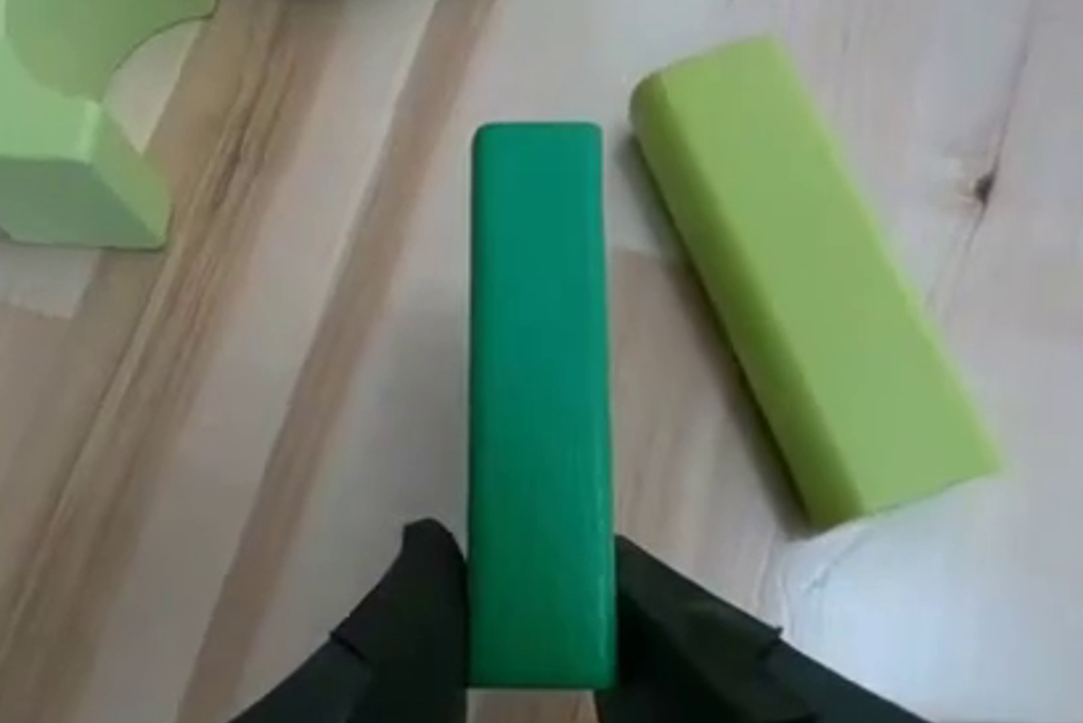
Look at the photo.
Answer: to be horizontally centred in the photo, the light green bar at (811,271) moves left.
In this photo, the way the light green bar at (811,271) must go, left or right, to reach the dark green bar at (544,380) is left.
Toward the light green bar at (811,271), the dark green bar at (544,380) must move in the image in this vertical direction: up.
